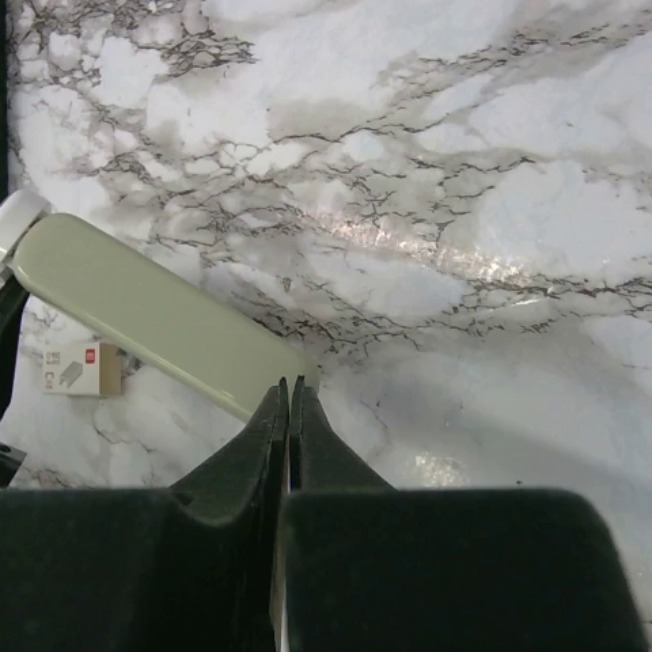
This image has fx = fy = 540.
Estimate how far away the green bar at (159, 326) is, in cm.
16.6
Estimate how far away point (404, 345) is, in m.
0.228
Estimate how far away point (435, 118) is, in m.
0.223
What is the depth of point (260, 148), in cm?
26.9
